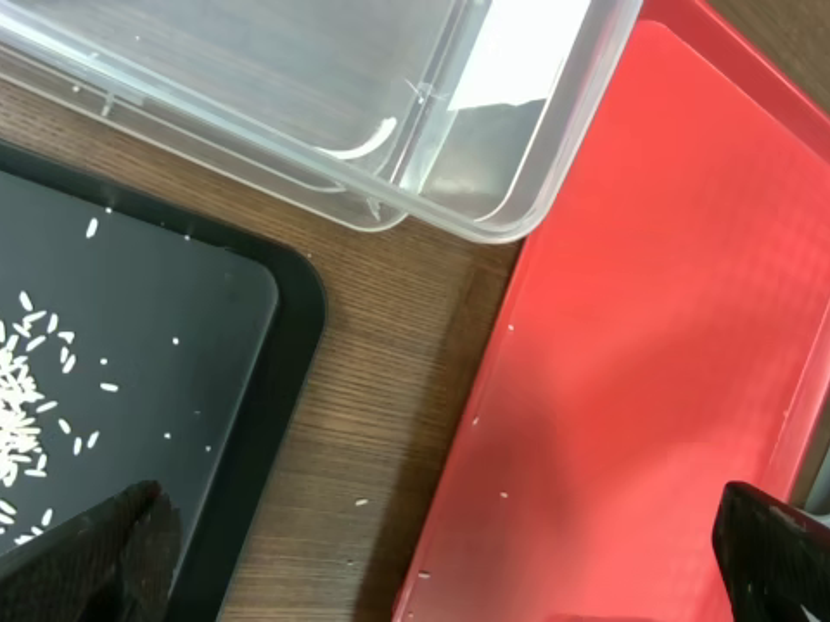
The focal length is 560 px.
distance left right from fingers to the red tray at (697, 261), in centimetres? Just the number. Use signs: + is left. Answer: -15.3
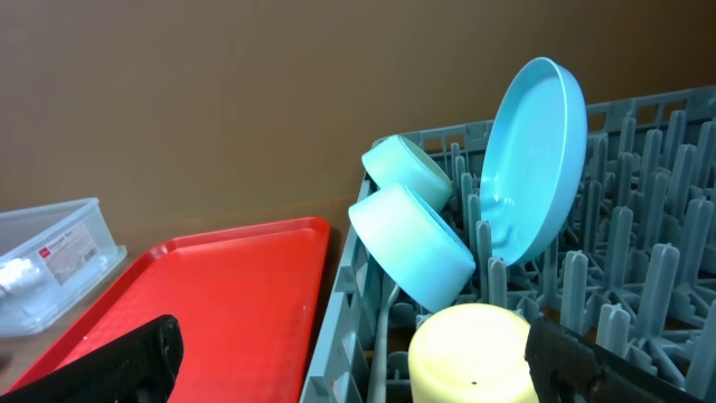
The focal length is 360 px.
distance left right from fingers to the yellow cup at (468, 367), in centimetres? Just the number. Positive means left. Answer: -4.7
